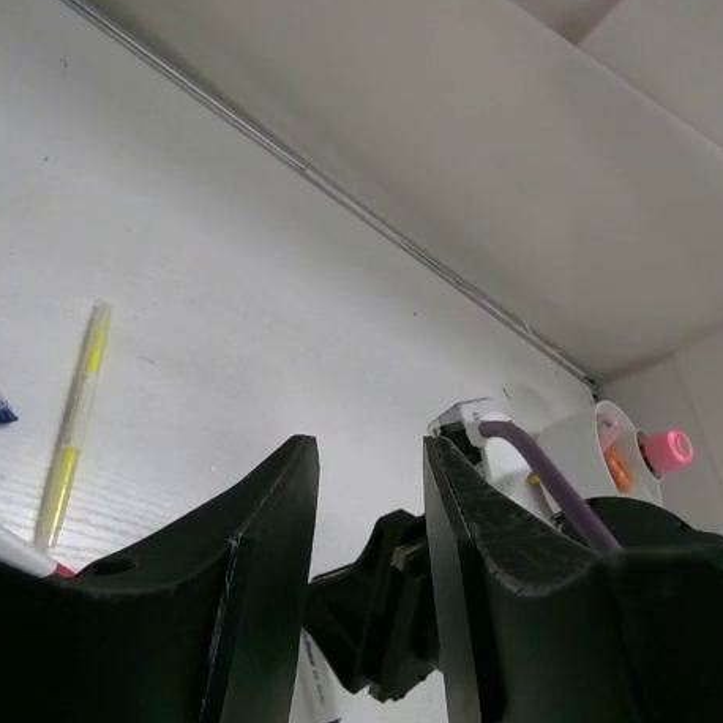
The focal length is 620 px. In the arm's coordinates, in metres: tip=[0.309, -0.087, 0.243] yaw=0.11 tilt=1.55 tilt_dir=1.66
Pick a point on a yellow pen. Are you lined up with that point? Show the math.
Yellow pen: at (81, 395)
Spot straight below the gripper: (11, 635)
Error right in the image ~ -0.008 m (measured parallel to the ground, though from here the point appears right of the landing spot)
Error up in the image ~ 0.129 m
Image right, in the arm's axes = (cos(yaw), sin(yaw)) = (cos(0.11), sin(0.11)) = (0.994, 0.110)
Image up, in the arm's axes = (-sin(yaw), cos(yaw)) = (-0.110, 0.994)
Move = error right * image right + error up * image up = -0.008 * (0.994, 0.110) + 0.129 * (-0.110, 0.994) = (-0.022, 0.127) m
Target = tip + move = (0.309, -0.087) + (-0.022, 0.127) = (0.287, 0.040) m
Length of the move = sqrt((-0.022)**2 + 0.127**2) = 0.129 m
Lined up (within 0.02 m)? 0.129 >= 0.02, so no
